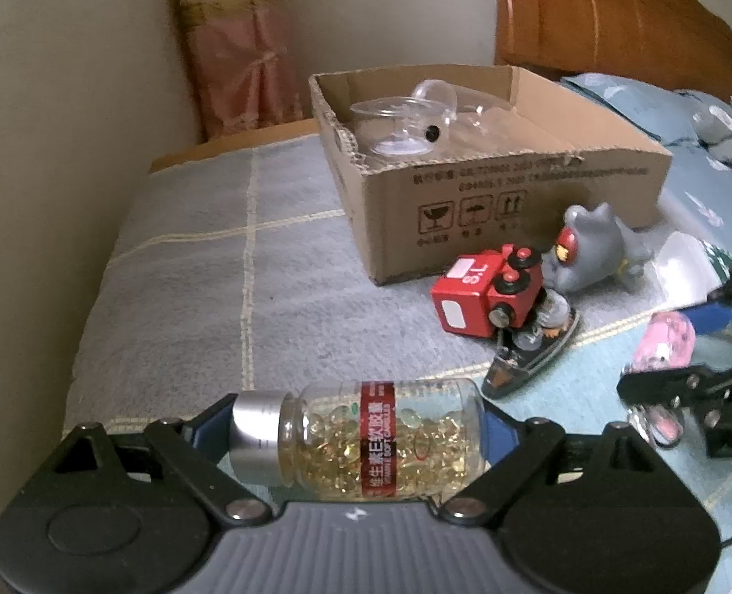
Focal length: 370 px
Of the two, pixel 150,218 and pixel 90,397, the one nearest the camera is pixel 90,397.
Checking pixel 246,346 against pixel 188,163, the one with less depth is pixel 246,346.
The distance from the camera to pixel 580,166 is 0.19m.
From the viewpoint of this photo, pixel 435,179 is 0.18m away.
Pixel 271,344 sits 0.20m from the camera.
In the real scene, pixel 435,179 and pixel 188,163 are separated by 0.30m, point to point.
